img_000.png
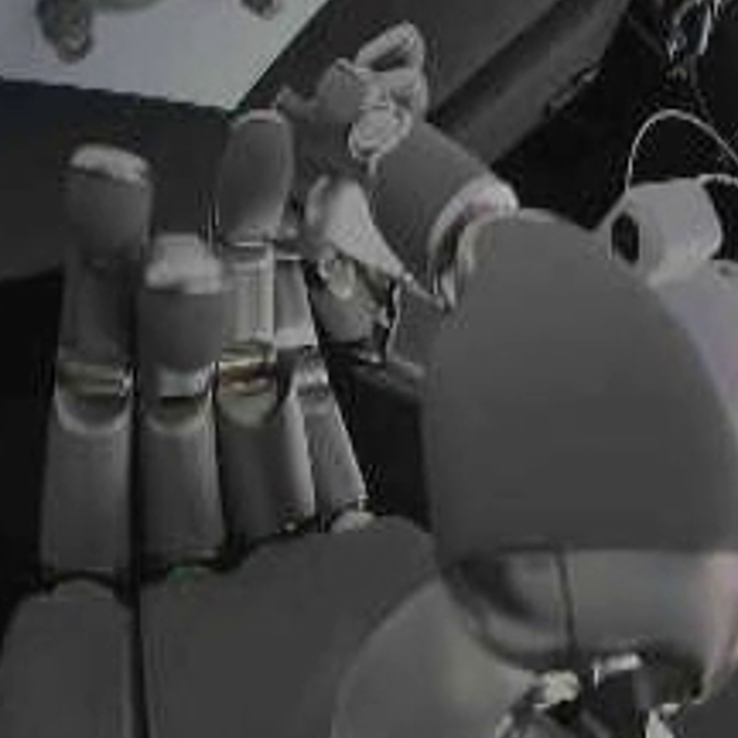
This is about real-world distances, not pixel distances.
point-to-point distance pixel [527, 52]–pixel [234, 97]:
815 millimeters
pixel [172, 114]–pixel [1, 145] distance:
117 millimeters
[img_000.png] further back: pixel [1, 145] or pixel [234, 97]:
Pixel [234, 97]
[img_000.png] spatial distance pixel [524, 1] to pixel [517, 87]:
500 millimeters
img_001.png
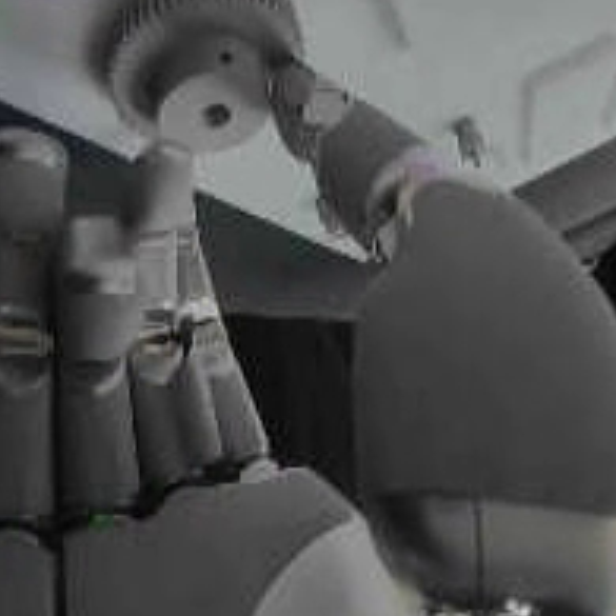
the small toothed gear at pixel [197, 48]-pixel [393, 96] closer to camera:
The small toothed gear at pixel [197, 48]
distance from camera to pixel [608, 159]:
364 millimeters
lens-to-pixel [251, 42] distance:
102 millimeters
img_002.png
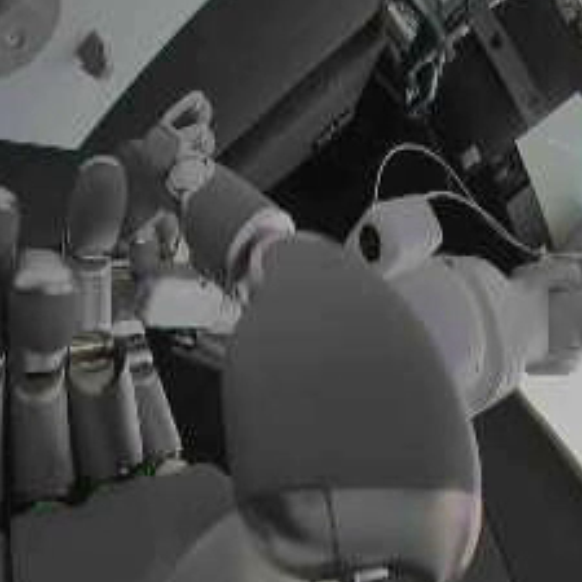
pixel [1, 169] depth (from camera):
207 millimeters
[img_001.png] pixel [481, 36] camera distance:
136 millimeters
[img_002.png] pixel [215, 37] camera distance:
308 millimeters
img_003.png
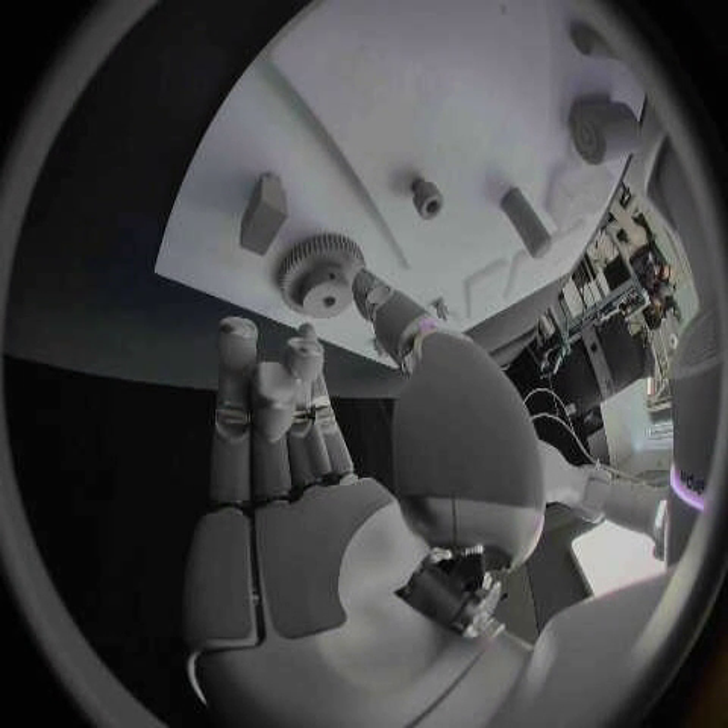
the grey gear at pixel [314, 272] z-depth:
115 millimeters
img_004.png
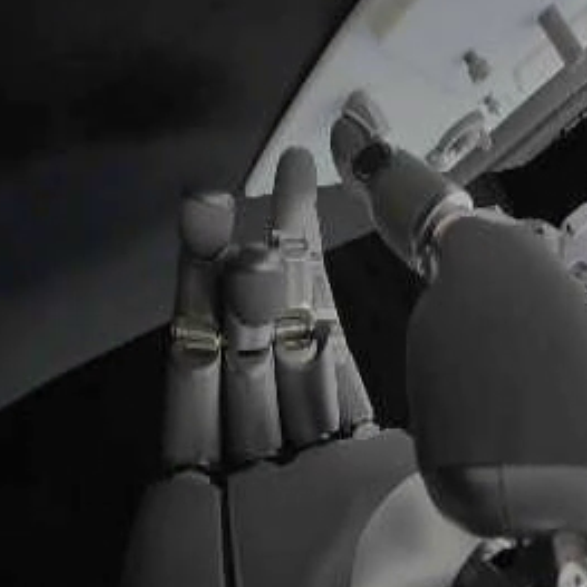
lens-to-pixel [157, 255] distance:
196 millimeters
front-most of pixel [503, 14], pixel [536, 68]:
Pixel [503, 14]
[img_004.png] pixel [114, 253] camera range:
165 millimeters
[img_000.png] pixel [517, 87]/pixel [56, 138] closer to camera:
Pixel [56, 138]
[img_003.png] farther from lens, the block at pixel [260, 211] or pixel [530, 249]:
Pixel [530, 249]
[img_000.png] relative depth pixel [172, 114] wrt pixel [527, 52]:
-590 millimeters
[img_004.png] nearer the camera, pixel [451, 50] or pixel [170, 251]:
Pixel [451, 50]
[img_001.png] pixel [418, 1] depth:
108 millimeters
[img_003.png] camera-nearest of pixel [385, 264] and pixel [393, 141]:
Pixel [393, 141]
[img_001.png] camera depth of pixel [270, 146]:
177 millimeters
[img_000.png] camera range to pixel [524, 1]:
487 millimeters
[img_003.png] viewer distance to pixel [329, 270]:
116 millimeters
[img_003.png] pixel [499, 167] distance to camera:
82 millimeters
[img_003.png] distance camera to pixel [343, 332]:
222 millimeters
